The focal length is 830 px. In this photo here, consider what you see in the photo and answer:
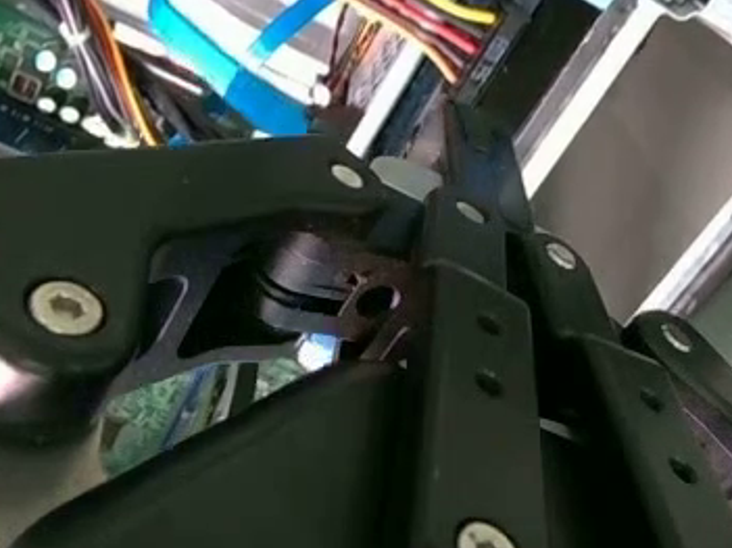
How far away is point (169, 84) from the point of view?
0.279m

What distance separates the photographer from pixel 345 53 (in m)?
0.262

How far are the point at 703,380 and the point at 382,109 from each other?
0.101 m

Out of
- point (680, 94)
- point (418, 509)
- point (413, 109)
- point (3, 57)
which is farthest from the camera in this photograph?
point (3, 57)

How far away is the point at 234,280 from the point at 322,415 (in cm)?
3.4

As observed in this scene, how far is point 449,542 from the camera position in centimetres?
6.8

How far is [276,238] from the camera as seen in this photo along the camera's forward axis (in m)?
0.107

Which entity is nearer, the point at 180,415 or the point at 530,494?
the point at 530,494

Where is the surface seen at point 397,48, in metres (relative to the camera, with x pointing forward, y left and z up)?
(0.197, -0.008, 0.055)

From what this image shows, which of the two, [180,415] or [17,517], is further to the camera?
[180,415]

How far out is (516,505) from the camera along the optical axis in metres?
0.074

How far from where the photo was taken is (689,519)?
0.080 metres

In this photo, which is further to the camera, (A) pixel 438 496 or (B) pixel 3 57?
(B) pixel 3 57

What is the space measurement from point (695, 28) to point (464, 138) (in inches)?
6.33

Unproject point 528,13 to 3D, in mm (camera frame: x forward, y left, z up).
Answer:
(170, -34, 55)

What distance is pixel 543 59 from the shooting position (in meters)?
0.177

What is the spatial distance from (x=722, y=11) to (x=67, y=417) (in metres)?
0.151

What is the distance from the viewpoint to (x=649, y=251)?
0.245 meters

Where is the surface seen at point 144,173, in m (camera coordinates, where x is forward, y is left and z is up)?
(0.095, 0.025, 0.011)

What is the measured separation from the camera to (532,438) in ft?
0.273

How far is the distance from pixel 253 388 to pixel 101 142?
0.116 m

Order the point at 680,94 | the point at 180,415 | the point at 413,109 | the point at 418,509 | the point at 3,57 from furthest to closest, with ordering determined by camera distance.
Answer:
the point at 180,415 > the point at 3,57 > the point at 680,94 > the point at 413,109 > the point at 418,509
